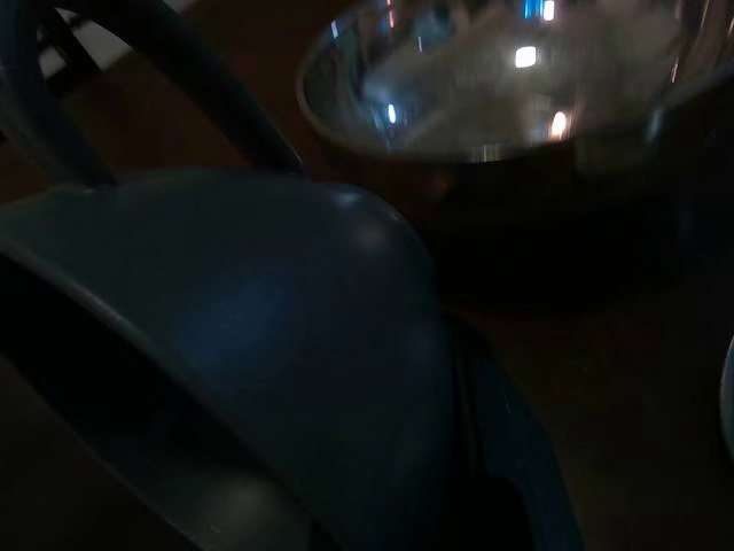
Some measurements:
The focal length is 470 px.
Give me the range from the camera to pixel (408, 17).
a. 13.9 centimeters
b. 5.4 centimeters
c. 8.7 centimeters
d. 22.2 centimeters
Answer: d
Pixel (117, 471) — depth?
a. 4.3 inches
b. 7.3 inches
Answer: a
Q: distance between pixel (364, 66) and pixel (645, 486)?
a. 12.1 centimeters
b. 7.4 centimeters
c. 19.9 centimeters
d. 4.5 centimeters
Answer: c
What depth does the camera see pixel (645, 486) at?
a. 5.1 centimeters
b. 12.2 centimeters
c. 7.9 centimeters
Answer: b
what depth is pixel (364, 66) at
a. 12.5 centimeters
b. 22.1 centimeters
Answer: b
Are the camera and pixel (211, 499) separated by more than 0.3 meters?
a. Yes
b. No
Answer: b
